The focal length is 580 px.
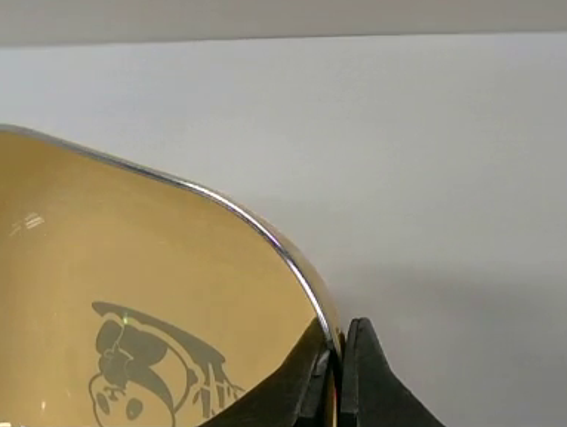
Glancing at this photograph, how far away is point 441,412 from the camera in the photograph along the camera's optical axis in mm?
351

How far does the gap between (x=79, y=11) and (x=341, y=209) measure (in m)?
0.253

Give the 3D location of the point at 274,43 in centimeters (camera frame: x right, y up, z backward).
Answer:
(-0.5, 13.2, -47.0)

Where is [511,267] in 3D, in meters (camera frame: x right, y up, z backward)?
(0.150, -0.035, -0.365)

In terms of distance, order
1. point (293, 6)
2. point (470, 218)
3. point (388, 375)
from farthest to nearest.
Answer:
1. point (293, 6)
2. point (470, 218)
3. point (388, 375)

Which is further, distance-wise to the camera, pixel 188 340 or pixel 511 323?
pixel 511 323

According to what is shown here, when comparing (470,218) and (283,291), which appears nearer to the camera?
(283,291)

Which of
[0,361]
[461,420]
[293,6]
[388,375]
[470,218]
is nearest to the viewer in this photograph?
[388,375]

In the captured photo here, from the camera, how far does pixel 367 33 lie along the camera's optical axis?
447mm

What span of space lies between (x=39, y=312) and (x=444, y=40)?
34.0 centimetres

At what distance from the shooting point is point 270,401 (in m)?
0.089

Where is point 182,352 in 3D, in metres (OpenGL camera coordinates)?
(-0.031, -0.043, -0.183)

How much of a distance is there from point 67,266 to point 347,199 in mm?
237

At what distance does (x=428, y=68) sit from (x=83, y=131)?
10.87 inches

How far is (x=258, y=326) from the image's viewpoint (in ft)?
0.563

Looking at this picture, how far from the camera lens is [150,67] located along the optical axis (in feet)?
1.624

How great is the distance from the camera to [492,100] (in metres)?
0.403

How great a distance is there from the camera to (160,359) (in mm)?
186

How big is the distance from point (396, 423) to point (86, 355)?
14.9cm

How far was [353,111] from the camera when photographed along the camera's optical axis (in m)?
0.431

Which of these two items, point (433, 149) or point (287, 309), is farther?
point (433, 149)

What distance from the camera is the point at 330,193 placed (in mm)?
417

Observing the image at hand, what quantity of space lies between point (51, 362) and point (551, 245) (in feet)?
0.982
